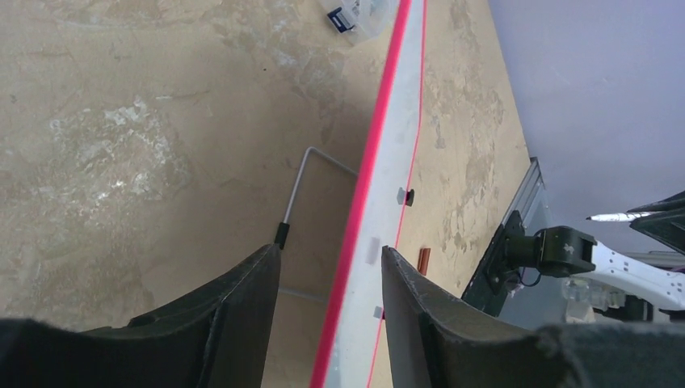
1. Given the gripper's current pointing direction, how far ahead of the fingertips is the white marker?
6.3 inches.
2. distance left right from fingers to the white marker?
Right 12.5 inches.
